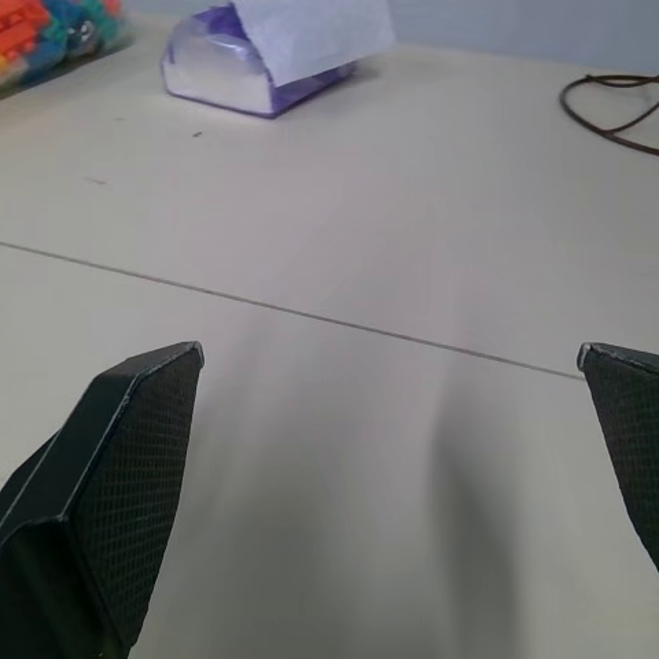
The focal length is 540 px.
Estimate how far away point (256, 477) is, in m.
0.153
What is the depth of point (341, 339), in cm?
20.4
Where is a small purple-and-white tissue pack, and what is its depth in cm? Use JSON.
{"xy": [246, 55], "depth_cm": 35.9}
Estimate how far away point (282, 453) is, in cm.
16.1
